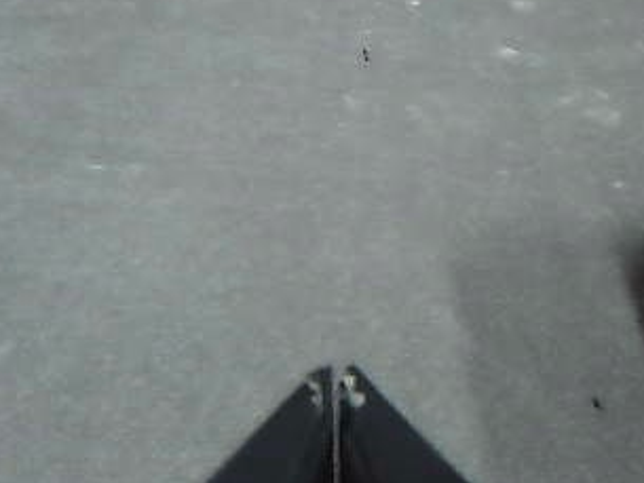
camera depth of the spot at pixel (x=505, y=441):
0.286 m
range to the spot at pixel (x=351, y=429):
0.111 m
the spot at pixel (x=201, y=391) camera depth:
0.298 m
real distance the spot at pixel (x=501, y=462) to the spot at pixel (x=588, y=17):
0.357 m
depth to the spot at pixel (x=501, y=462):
0.279 m
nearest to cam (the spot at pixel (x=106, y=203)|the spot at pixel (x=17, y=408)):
the spot at pixel (x=17, y=408)
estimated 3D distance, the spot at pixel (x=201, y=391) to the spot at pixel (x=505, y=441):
0.093 m
